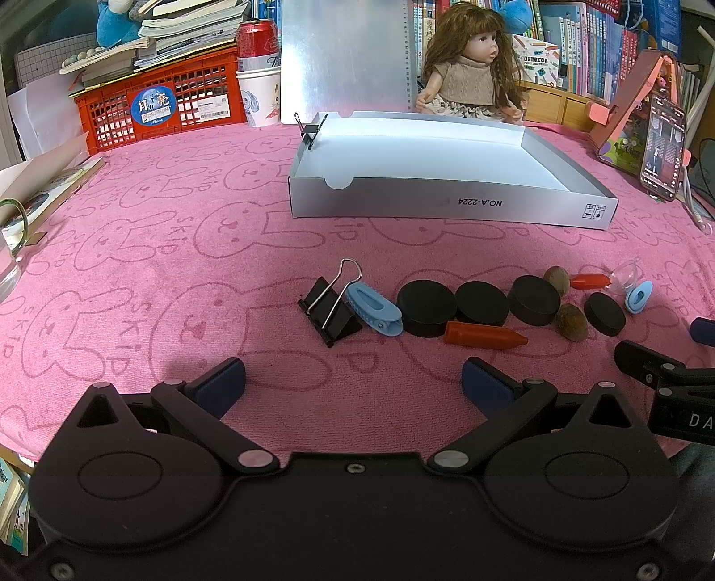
Prompt: Compared with panning right, does panning the camera left carry less or more chance of the red crate at x=204, y=75 blocking the middle of the view?
Response: More.

Prompt: Would the horizontal pixel coordinate of the centre be smaller than that of the red crate at x=204, y=75?
Response: No.

